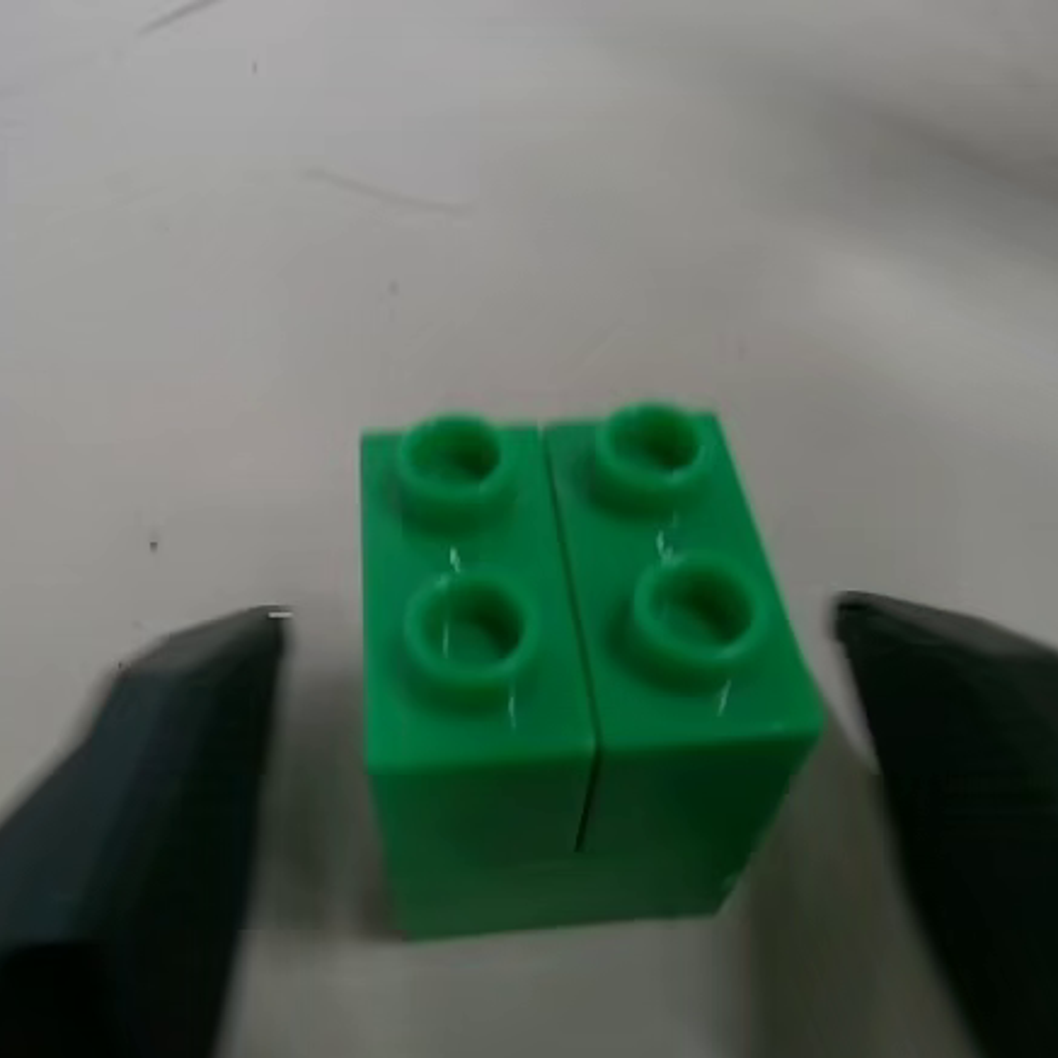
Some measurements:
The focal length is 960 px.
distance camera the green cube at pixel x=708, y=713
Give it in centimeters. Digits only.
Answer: 7
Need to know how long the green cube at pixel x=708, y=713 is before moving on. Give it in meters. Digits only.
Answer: 0.04
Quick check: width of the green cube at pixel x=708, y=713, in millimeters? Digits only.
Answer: 17
